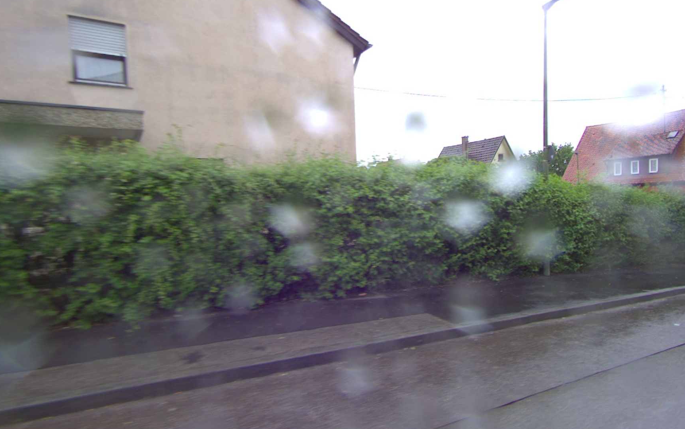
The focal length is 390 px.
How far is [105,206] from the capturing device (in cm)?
467

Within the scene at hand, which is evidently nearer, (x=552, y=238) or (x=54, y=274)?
(x=54, y=274)

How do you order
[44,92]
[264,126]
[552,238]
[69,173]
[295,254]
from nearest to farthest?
1. [69,173]
2. [295,254]
3. [44,92]
4. [552,238]
5. [264,126]

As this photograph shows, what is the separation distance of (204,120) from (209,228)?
4.92 meters

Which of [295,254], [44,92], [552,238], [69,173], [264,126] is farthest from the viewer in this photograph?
[264,126]

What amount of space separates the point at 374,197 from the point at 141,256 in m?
3.53

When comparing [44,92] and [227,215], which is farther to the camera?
[44,92]

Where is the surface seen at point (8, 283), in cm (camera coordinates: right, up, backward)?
(-357, -71, -427)

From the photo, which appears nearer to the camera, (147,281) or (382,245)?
(147,281)

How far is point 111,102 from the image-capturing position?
839cm

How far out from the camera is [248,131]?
9856mm

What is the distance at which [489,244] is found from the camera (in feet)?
27.5

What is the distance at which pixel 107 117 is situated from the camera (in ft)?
23.4

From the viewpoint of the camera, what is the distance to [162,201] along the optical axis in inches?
194

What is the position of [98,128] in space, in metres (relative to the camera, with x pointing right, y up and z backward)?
(-4.61, 1.57, -7.51)

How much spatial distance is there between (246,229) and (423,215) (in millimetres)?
3133

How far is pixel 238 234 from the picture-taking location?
17.8 feet

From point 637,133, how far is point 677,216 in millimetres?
23348

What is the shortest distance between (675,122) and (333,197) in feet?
113

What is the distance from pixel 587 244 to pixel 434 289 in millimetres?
5049

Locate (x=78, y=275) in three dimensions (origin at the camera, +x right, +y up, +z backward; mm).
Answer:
(-3088, -687, -4639)

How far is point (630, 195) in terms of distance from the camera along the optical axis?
34.1ft

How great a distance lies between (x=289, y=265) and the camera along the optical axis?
5839 millimetres
